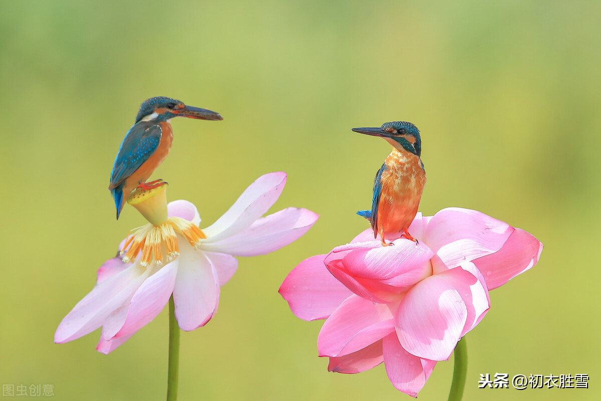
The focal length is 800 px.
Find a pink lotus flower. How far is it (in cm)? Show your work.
Position in the image: (407, 292)
Opposite edges: (301, 318), (537, 240)
Span in the image = sqrt((537 - 301)**2 + (318 - 240)**2) = 249 px
Real span ~ 24.2 cm
Depth = focal length * real span / span in the image = 800 * 24.2 / 249 = 77.8 cm
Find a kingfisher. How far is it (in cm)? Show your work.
Position in the image: (396, 180)
Opposite edges: (390, 243), (401, 121)
Span in the image = sqrt((401 - 390)**2 + (243 - 121)**2) = 122 px
Real span ~ 12.4 cm
Depth = focal length * real span / span in the image = 800 * 12.4 / 122 = 81.3 cm
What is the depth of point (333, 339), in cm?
79.6
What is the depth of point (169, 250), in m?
0.90
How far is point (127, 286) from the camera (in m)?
0.90
